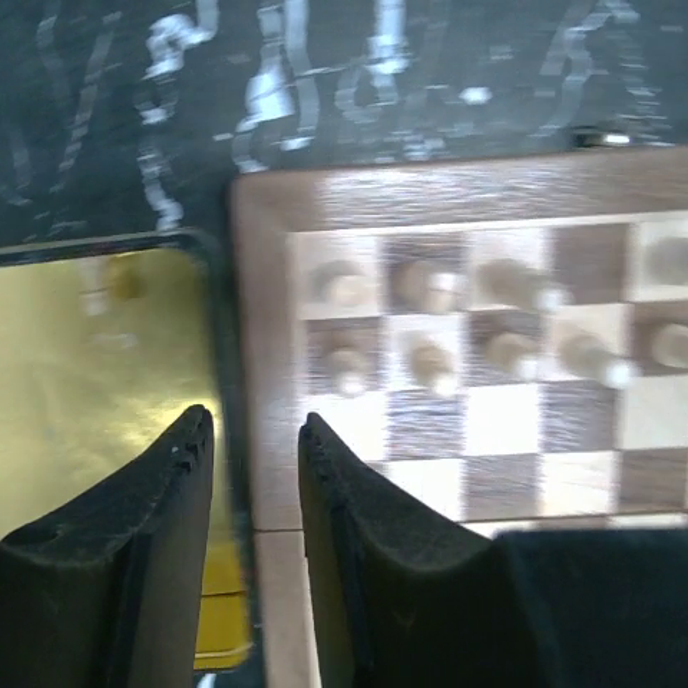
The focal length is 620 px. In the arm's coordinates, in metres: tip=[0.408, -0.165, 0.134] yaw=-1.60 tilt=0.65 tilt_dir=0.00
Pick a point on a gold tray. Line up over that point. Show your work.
Gold tray: pixel (39, 364)
Spot straight below the gripper: (261, 343)
Error right in the picture ~ -0.096 m
Error up in the picture ~ -0.015 m
Picture right, in the arm's axes = (cos(yaw), sin(yaw)) = (cos(-1.60), sin(-1.60)) = (-0.029, -1.000)
Picture up, in the arm's axes = (-sin(yaw), cos(yaw)) = (1.000, -0.029)
Move = error right * picture right + error up * picture up = -0.096 * (-0.029, -1.000) + (-0.015) * (1.000, -0.029) = (-0.012, 0.096) m
Goal = tip + move = (0.408, -0.165) + (-0.012, 0.096) = (0.396, -0.069) m
Distance to move = sqrt((-0.012)**2 + 0.096**2) = 0.097 m
Lined up before the move (within 0.02 m)? 0.097 >= 0.02, so no
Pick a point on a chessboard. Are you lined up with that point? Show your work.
Chessboard: pixel (571, 330)
Spot straight below the gripper: (261, 343)
Error right in the picture ~ 0.117 m
Error up in the picture ~ 0.006 m
Picture right, in the arm's axes = (cos(yaw), sin(yaw)) = (cos(-1.60), sin(-1.60)) = (-0.029, -1.000)
Picture up, in the arm's axes = (-sin(yaw), cos(yaw)) = (1.000, -0.029)
Move = error right * picture right + error up * picture up = 0.117 * (-0.029, -1.000) + 0.006 * (1.000, -0.029) = (0.003, -0.117) m
Goal = tip + move = (0.408, -0.165) + (0.003, -0.117) = (0.411, -0.282) m
Distance to move = sqrt(0.003**2 + (-0.117)**2) = 0.117 m
Lined up (within 0.02 m)? 0.117 >= 0.02, so no
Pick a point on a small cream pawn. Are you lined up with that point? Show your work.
Small cream pawn: pixel (681, 350)
Spot straight below the gripper: (261, 343)
Error right in the picture ~ 0.160 m
Error up in the picture ~ -0.001 m
Picture right, in the arm's axes = (cos(yaw), sin(yaw)) = (cos(-1.60), sin(-1.60)) = (-0.029, -1.000)
Picture up, in the arm's axes = (-sin(yaw), cos(yaw)) = (1.000, -0.029)
Move = error right * picture right + error up * picture up = 0.160 * (-0.029, -1.000) + (-0.001) * (1.000, -0.029) = (-0.006, -0.160) m
Goal = tip + move = (0.408, -0.165) + (-0.006, -0.160) = (0.402, -0.325) m
Distance to move = sqrt((-0.006)**2 + (-0.160)**2) = 0.160 m
Lined up (within 0.02 m)? 0.160 >= 0.02, so no
